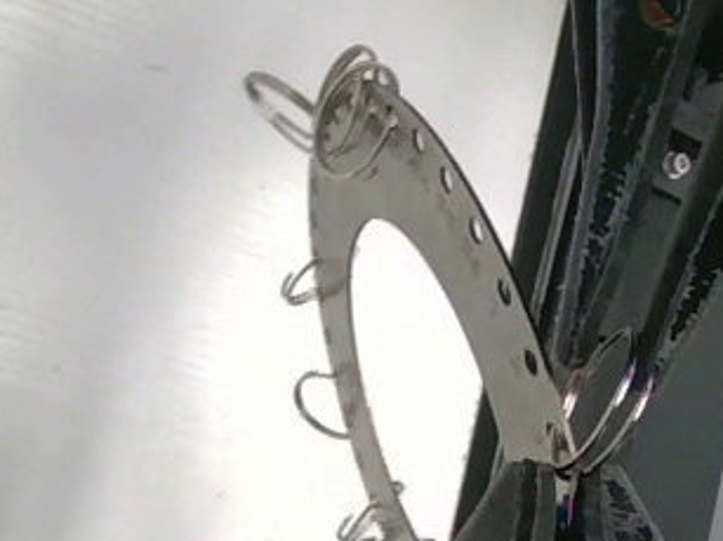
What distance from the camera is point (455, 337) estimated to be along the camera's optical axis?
458 mm

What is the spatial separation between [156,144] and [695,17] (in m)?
0.318

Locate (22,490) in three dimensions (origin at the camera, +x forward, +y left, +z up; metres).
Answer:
(0.381, 0.115, -0.077)

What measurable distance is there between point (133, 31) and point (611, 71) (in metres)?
0.317

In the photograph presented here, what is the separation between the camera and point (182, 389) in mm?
407

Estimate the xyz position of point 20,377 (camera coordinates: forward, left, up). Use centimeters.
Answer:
(38.4, 11.5, -3.8)

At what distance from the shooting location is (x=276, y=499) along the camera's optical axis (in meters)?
0.418

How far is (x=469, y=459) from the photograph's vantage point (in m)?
0.457

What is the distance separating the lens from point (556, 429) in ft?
0.463

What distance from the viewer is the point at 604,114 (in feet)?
0.401

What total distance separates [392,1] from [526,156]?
91 mm

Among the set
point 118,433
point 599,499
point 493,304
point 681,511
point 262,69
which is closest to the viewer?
point 599,499

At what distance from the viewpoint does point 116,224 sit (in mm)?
401

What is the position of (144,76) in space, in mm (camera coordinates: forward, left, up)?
(410, 77, 71)

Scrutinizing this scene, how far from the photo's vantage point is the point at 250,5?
0.430 m

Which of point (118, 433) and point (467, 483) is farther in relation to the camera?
point (467, 483)

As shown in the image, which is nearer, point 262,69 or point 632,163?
point 632,163

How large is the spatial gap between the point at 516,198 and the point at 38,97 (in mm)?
201

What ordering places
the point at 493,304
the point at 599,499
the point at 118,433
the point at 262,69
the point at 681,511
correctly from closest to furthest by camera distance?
the point at 599,499, the point at 493,304, the point at 118,433, the point at 262,69, the point at 681,511

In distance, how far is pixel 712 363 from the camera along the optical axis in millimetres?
523

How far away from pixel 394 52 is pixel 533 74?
72 mm

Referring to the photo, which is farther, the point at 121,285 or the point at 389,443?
the point at 389,443

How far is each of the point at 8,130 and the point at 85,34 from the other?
0.149 ft
